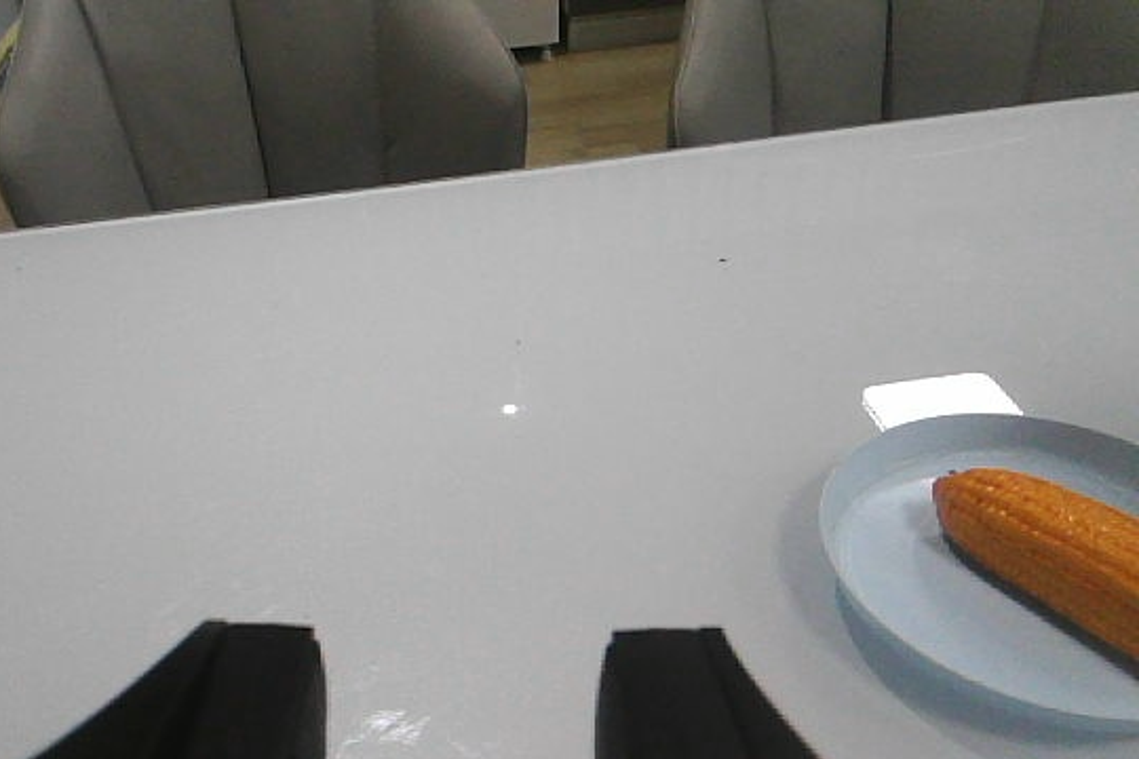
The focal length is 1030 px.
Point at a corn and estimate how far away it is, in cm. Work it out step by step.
Position in the image: (1045, 553)
Edge pixels: (1023, 598), (1088, 499)
Apparent span = sqrt((1088 - 1023)**2 + (598 - 499)**2) = 118 px
Actual span ~ 4.9 cm
Depth = focal length * actual span / apparent span = 1030 * 4.9 / 118 = 42.8 cm
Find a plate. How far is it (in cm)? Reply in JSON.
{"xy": [897, 580], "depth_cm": 45.8}
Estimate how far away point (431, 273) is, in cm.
71.0
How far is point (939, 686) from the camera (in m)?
0.417
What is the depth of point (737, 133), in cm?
94.9
